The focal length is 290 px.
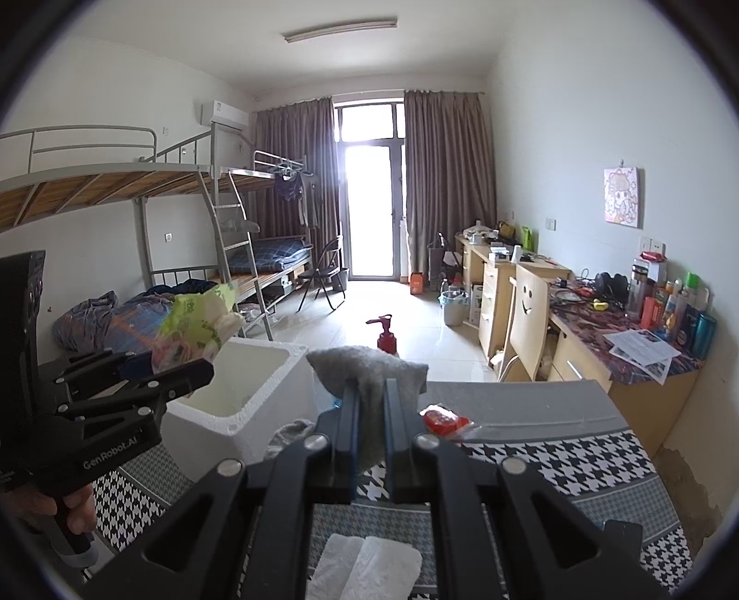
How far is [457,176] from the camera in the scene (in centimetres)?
323.9

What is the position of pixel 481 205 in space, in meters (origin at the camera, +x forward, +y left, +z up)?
(3.326, -1.464, 1.430)

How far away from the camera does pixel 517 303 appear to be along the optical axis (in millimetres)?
1207

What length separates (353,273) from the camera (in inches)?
160.94

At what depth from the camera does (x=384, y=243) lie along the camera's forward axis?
12.707 feet

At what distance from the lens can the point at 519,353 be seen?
3.912ft

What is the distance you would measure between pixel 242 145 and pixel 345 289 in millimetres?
2640

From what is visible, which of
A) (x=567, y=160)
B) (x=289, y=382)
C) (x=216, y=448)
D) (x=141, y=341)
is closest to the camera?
(x=216, y=448)

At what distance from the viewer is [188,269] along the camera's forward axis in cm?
198.1

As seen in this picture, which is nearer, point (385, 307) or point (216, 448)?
point (216, 448)

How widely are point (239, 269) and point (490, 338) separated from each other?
2.596 m

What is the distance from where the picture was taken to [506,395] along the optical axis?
486 mm

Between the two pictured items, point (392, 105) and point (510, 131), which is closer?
point (510, 131)

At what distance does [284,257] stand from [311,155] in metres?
1.553

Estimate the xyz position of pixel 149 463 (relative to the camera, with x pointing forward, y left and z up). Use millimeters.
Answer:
(311, 364, -247)

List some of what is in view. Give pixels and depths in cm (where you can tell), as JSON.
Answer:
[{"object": "red packet", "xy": [444, 420], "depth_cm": 40.6}, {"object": "grey sock", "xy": [370, 365], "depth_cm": 12.0}, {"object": "tissue pack", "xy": [199, 323], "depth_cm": 17.5}, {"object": "houndstooth tablecloth", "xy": [554, 462], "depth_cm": 31.7}, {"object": "foam box", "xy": [245, 393]}]

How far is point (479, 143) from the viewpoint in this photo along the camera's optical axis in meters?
3.021

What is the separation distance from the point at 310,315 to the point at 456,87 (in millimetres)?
3550
